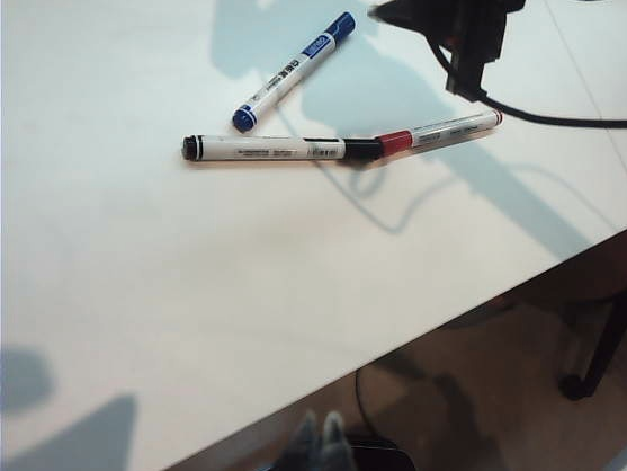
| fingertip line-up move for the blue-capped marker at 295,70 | 49 mm left; 2 mm up |
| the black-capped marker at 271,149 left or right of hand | Left |
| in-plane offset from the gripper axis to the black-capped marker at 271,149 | 61 mm left; 40 mm down |
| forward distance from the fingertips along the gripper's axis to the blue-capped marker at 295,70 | 324 mm |
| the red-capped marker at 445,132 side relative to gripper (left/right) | Right |
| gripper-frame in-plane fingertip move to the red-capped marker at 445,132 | 70 mm right; 55 mm down |
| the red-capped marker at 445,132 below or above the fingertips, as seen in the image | Above |
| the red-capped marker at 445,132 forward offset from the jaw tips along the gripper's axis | 358 mm |
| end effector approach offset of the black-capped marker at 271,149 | 272 mm |
